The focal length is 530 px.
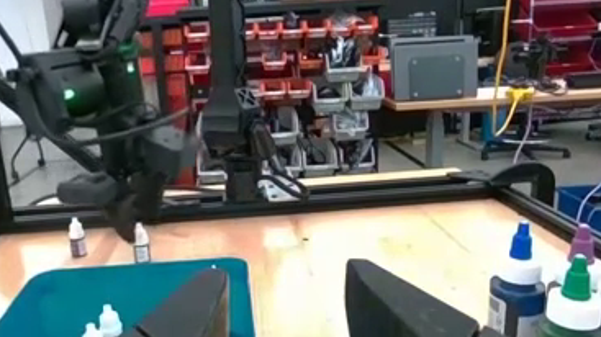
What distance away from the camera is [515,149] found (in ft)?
12.622

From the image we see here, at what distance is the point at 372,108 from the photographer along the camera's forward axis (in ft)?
7.641

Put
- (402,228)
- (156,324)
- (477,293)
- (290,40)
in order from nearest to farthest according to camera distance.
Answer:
(156,324) → (477,293) → (402,228) → (290,40)

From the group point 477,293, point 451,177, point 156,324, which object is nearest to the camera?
point 156,324

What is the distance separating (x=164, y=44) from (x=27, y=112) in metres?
1.992

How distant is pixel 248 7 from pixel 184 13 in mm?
329

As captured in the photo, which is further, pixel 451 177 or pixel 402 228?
pixel 451 177

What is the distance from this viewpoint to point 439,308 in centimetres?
8.1

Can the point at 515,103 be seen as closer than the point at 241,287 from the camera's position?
No

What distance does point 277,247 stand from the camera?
65.3cm

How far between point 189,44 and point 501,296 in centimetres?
215.6

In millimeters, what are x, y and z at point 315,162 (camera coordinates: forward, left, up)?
(2468, -61, 25)

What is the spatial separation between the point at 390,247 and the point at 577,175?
3319mm

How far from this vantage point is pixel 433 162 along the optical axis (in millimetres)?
2805

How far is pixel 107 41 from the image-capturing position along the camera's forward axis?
1.642ft

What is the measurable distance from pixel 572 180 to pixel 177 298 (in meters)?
3.749

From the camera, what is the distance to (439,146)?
2.750m

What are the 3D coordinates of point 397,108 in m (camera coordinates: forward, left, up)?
(2.338, -0.409, 0.256)

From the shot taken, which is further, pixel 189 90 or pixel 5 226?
pixel 189 90

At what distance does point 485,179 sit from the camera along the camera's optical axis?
2.675 ft

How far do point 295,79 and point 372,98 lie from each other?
343 mm

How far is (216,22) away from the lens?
0.713 metres

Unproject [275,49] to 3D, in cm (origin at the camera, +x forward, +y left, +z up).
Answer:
(224.7, 11.1, 50.3)
